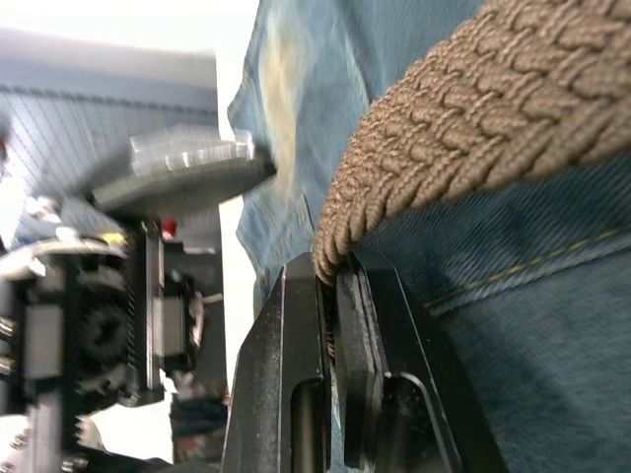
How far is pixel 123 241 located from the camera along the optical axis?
6.08 inches

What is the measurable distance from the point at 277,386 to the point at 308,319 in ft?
0.043

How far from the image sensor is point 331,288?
0.076 m

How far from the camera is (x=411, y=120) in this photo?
65 millimetres

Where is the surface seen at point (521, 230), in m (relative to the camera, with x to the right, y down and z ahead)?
(0.043, -0.001, 0.077)

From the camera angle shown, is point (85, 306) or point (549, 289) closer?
point (549, 289)

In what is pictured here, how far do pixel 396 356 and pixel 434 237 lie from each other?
0.045 meters

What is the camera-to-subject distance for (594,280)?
0.222 feet

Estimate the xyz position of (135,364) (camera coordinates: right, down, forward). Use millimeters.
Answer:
(-70, 51, 149)

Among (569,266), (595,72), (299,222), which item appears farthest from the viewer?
(299,222)

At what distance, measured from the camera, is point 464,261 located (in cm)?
8.9

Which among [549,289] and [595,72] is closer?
[595,72]

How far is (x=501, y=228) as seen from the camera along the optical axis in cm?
8.1

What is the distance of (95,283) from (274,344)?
10.4 cm

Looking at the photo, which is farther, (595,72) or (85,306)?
(85,306)

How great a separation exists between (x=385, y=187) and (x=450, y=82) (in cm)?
2.0

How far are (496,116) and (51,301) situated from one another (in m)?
0.139

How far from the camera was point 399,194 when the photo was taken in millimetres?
61

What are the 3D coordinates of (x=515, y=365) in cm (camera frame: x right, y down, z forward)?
(4.2, 2.7, 7.8)

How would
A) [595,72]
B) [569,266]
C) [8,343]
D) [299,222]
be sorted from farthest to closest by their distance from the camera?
[299,222] → [8,343] → [569,266] → [595,72]

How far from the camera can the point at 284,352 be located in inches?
2.42

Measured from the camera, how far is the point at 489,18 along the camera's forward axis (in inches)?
2.36

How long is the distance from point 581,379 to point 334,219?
0.176ft
